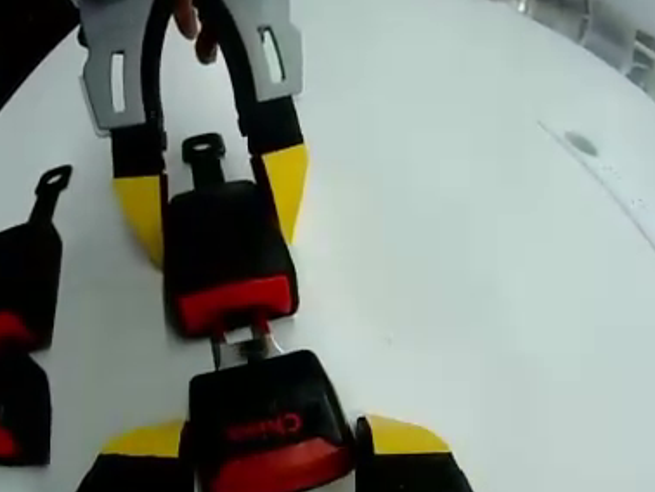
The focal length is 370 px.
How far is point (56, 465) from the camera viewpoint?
95 millimetres

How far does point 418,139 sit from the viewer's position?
0.256m

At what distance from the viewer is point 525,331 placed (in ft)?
0.510

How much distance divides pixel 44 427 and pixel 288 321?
0.374 feet

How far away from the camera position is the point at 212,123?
0.850 feet

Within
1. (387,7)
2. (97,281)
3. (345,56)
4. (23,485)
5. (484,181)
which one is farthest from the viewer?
(387,7)

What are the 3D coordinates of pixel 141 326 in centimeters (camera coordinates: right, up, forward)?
(-8.1, -3.5, 14.4)

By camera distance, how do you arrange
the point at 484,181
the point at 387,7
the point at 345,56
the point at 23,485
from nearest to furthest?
the point at 23,485 < the point at 484,181 < the point at 345,56 < the point at 387,7

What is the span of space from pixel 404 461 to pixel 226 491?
2.08 inches

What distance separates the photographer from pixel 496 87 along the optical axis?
1.155 feet

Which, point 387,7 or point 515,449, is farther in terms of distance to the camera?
point 387,7

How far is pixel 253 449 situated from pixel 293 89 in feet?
0.457

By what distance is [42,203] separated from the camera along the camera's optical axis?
0.626 feet

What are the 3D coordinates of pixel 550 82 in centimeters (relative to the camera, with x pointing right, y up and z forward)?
(32.6, 22.8, 41.2)

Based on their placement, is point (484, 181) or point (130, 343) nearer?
point (130, 343)

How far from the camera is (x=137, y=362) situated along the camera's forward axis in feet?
0.433

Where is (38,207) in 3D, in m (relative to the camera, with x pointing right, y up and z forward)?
(-0.190, 0.029, 0.189)

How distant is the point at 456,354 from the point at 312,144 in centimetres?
16.2

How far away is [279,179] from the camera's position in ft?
0.526

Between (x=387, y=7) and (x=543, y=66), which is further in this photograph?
(x=387, y=7)

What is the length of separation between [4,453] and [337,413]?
12.4 cm

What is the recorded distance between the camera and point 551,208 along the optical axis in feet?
0.717

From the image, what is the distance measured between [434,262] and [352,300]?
4.9 cm
